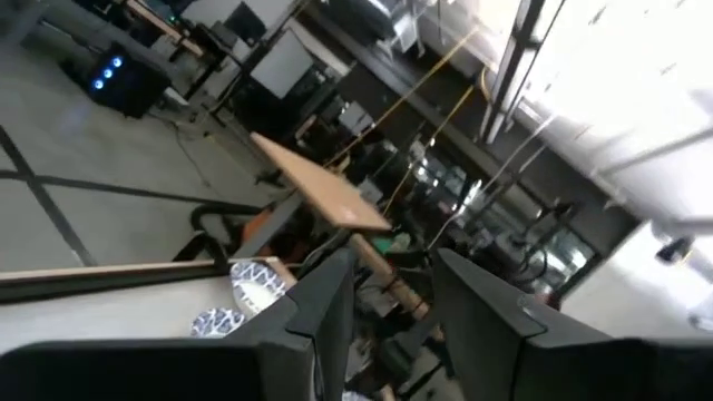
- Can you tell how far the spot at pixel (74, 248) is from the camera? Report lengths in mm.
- 1406 millimetres
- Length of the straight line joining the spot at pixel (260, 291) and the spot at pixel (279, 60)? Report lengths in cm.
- 364.6 centimetres
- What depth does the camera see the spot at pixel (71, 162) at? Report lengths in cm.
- 181.7 centimetres
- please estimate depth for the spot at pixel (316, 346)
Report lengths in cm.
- 6.0 centimetres
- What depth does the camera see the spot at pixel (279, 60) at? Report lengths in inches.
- 154.9 inches
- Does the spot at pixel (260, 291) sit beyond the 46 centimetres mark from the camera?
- yes
